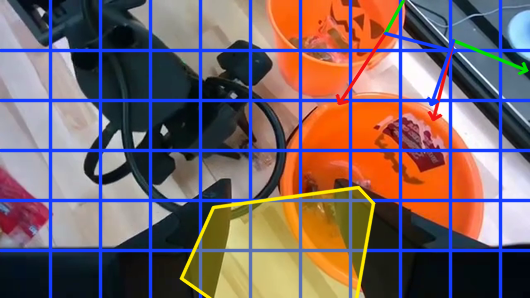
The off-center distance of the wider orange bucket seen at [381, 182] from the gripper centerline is 5.4 in to the right.
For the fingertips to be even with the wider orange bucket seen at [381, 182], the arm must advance 7.9 in.
